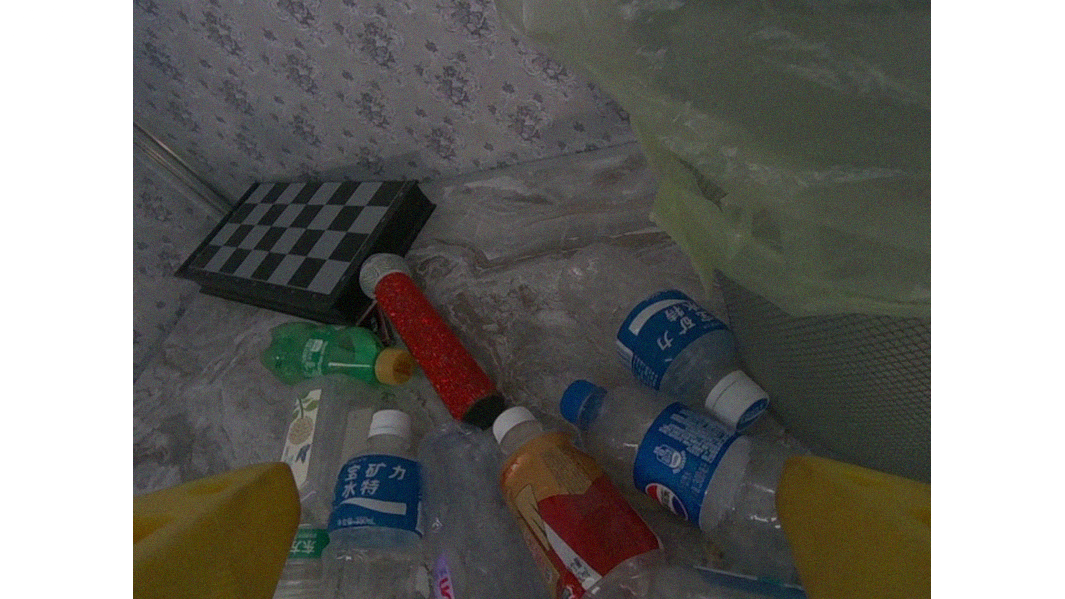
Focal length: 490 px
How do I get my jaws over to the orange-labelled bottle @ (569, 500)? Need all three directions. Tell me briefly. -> Move the gripper 0.019 meters to the right, 0.138 meters down and 0.121 meters forward.
